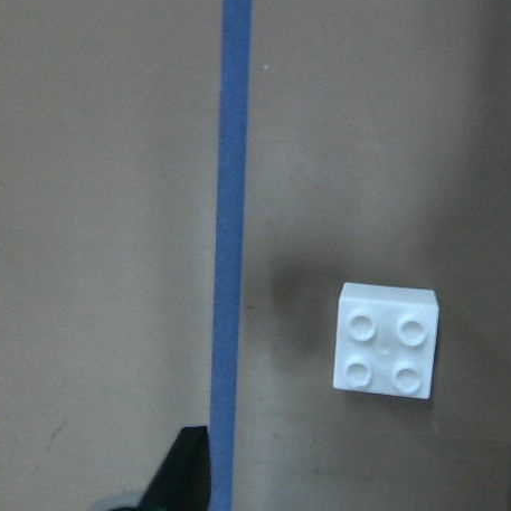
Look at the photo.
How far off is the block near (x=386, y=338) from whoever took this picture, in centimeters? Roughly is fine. Estimated at 17 centimeters.
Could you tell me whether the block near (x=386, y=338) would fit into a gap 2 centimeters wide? No.
